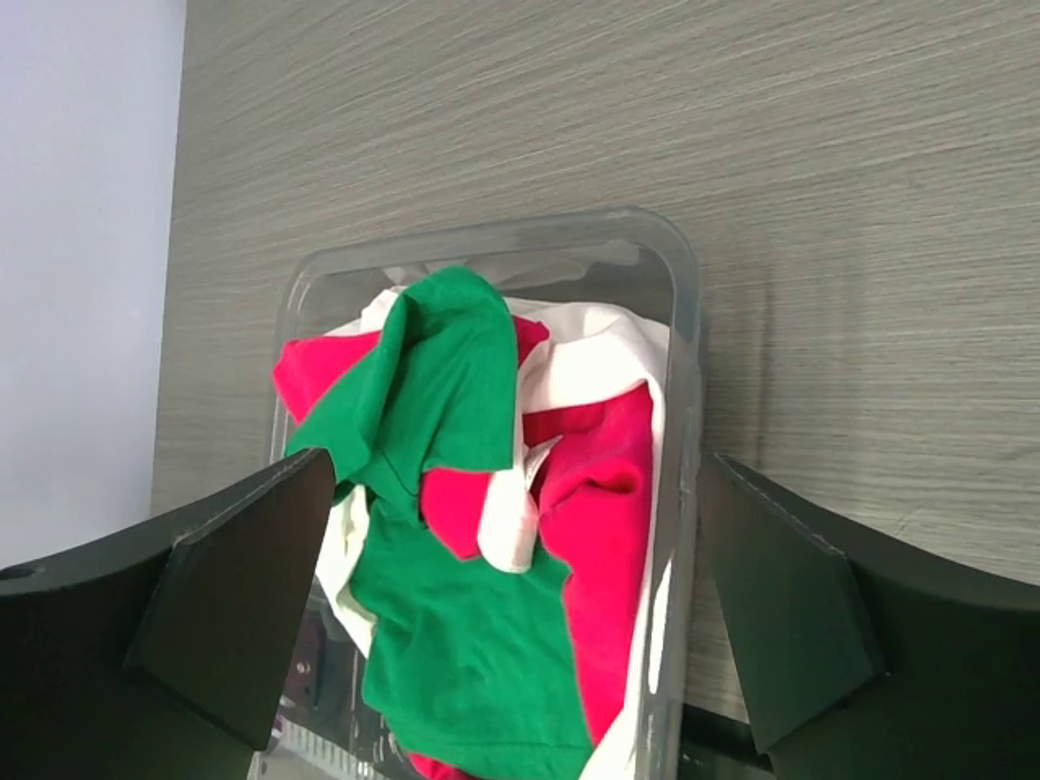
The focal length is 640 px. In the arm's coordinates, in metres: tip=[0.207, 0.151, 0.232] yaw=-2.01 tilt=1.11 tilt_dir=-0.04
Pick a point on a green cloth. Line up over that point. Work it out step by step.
Green cloth: pixel (472, 681)
Spot straight below the gripper: (783, 459)
Offset right in the image ≈ -0.168 m
Offset up in the image ≈ -0.133 m
Image right, in the arm's axes = (cos(yaw), sin(yaw)) = (cos(-2.01), sin(-2.01)) = (-0.425, -0.905)
Image up, in the arm's axes = (-sin(yaw), cos(yaw)) = (0.905, -0.425)
Move = offset right × image right + offset up × image up = -0.168 × (-0.425, -0.905) + (-0.133) × (0.905, -0.425) = (-0.049, 0.209) m
New position = tip + move = (0.207, 0.151) + (-0.049, 0.209) = (0.158, 0.360) m
Distance to move = √((-0.049)² + 0.209²) = 0.215 m
Already lined up (within 0.02 m)? 0.215 ≥ 0.02, so no
